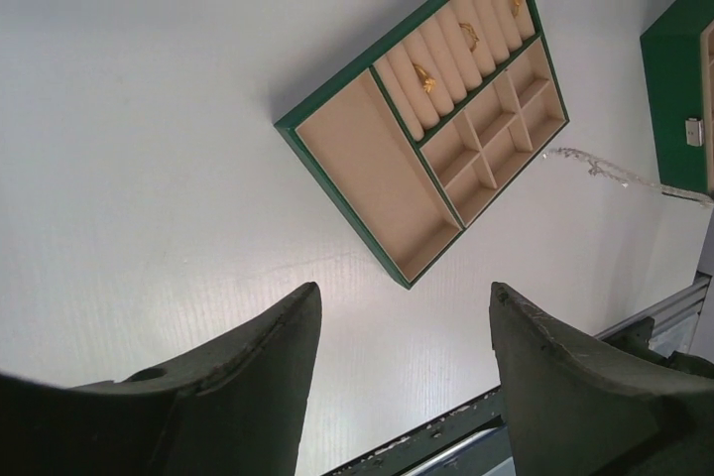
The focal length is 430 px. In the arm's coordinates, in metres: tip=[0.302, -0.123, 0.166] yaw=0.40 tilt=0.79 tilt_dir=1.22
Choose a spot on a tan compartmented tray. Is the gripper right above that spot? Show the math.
Tan compartmented tray: at (416, 143)
Where the gripper would land: (265, 202)
Error right in the image ≈ 0.106 m
Error up in the image ≈ 0.032 m
Image right, in the arm's axes = (cos(yaw), sin(yaw)) = (cos(0.40), sin(0.40)) = (0.921, 0.389)
Image up, in the arm's axes = (-sin(yaw), cos(yaw)) = (-0.389, 0.921)
Move = error right × image right + error up × image up = 0.106 × (0.921, 0.389) + 0.032 × (-0.389, 0.921) = (0.085, 0.071) m
New position = tip + move = (0.302, -0.123) + (0.085, 0.071) = (0.387, -0.052) m
Length of the move = √(0.085² + 0.071²) = 0.111 m
Lined up (within 0.02 m)? 0.111 ≥ 0.02, so no
